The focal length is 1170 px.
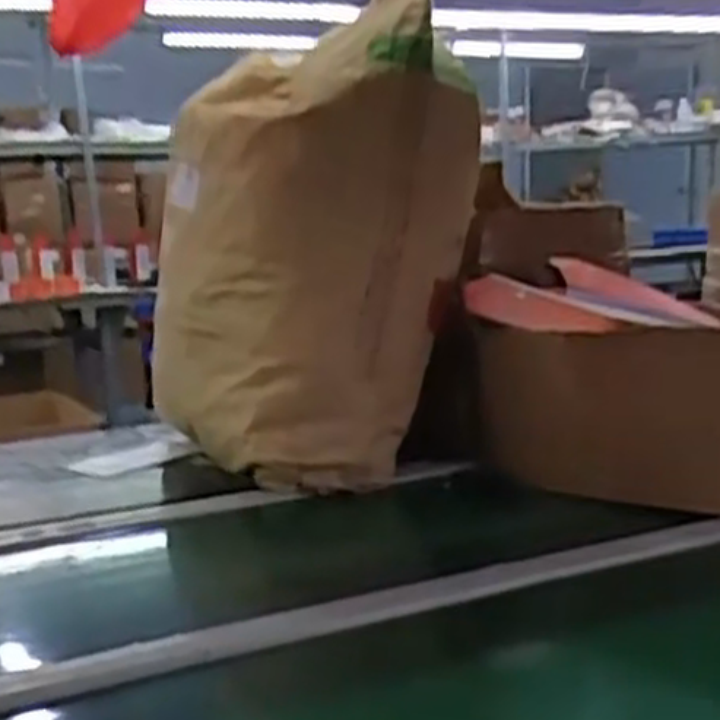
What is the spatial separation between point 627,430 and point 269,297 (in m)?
0.39

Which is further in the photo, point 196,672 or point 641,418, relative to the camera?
point 641,418

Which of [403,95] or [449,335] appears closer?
[403,95]

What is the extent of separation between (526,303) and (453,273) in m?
0.09

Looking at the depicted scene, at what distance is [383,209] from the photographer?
3.689 ft

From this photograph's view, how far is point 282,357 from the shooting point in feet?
3.68

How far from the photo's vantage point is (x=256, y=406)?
1116 millimetres

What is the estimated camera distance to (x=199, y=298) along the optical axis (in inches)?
46.73

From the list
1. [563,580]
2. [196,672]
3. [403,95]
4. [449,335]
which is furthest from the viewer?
[449,335]

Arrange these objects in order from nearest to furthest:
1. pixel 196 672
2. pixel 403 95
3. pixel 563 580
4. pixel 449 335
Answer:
pixel 196 672, pixel 563 580, pixel 403 95, pixel 449 335

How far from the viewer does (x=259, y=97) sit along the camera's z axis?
1.19 m

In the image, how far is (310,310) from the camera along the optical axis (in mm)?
1122

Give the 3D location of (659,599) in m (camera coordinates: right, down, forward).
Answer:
(0.218, 0.174, 0.840)

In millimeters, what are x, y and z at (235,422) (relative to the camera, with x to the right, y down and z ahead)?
(-121, 62, 1142)

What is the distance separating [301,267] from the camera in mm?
1125

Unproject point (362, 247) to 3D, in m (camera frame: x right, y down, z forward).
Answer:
(0.003, -0.104, 1.126)

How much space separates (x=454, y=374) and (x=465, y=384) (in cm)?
2.1

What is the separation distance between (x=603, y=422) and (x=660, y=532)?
0.25 metres

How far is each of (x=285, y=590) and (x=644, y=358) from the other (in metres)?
0.41

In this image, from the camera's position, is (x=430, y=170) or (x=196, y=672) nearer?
(x=196, y=672)

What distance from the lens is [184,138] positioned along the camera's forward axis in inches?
46.60

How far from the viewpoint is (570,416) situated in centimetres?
119.6

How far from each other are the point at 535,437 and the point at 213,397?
33.8 centimetres
